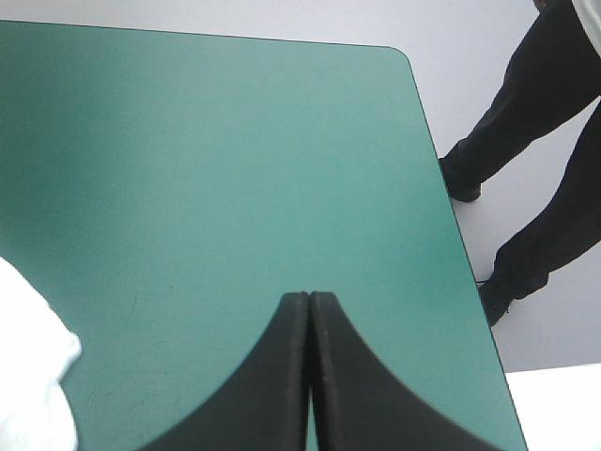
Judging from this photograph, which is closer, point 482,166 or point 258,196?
point 258,196

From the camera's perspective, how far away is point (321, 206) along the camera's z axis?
55.5 centimetres

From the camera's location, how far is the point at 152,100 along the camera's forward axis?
1.933ft

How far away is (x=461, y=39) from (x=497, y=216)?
2.613 feet

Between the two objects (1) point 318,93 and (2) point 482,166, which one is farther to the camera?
(2) point 482,166

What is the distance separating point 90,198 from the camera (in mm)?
504

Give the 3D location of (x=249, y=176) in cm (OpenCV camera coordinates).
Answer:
(-6.1, -3.3, 55.8)

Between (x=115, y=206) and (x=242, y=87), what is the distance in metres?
0.235

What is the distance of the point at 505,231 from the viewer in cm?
149.6

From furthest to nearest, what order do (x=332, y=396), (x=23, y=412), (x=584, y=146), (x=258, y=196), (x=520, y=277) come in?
(x=520, y=277), (x=584, y=146), (x=258, y=196), (x=23, y=412), (x=332, y=396)

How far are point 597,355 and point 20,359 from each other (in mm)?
1487

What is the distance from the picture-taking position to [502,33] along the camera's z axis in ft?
6.461

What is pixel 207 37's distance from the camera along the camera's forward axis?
2.181 ft

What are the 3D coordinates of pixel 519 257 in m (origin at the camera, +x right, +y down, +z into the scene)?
(0.572, 0.141, 1.214)

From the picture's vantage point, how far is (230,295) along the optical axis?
18.83 inches

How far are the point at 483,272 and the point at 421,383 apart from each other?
102.7 centimetres

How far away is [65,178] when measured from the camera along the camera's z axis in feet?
1.679

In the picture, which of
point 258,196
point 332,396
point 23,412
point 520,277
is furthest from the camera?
point 520,277

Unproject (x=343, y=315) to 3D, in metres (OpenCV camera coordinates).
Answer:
(0.010, 0.024, 0.102)

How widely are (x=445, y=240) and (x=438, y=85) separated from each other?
4.268 feet

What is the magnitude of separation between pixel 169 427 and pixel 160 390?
32mm

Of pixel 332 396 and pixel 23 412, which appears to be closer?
pixel 332 396

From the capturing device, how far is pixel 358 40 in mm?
1780
